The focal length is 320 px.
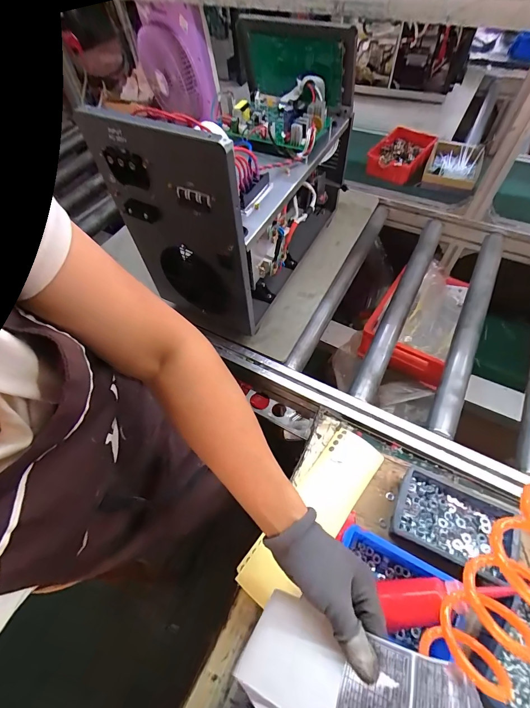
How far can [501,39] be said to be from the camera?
1.23 m

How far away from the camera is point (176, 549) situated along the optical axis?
1.06 metres

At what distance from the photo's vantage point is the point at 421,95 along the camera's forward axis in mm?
1233

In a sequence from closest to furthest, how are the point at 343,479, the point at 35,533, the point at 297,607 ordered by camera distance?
the point at 35,533 → the point at 297,607 → the point at 343,479

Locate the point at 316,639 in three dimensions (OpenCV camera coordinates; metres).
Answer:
(0.047, 0.258, 0.290)

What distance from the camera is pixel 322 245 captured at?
0.81 metres

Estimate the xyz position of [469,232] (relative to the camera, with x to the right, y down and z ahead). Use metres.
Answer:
(0.546, -0.323, 0.854)

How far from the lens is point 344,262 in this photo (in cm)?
79.3

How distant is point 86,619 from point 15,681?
0.677 ft

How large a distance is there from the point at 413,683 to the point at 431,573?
163 mm

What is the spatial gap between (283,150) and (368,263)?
1037 mm

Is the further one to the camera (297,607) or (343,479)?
(343,479)

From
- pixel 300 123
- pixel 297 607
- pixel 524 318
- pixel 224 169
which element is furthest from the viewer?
pixel 524 318

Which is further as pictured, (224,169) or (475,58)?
(475,58)

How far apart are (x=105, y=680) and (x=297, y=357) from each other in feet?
3.89

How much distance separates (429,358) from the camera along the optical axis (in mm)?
764

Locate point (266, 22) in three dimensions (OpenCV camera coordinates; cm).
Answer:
(0.3, -59.4, 57.5)

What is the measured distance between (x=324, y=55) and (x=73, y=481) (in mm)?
770

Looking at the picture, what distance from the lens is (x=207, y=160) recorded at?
0.37 metres

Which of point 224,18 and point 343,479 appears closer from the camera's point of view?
point 343,479

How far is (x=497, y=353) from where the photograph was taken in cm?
144.1

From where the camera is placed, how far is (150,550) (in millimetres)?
962

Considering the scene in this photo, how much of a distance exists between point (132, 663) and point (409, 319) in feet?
4.54
